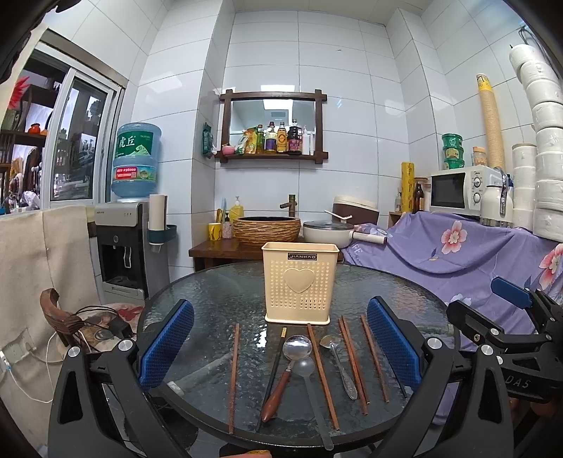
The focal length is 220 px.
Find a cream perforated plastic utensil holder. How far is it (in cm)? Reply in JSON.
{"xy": [299, 286], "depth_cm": 40.2}
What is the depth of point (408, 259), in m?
0.90
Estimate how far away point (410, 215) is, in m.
1.19
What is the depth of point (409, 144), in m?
1.40
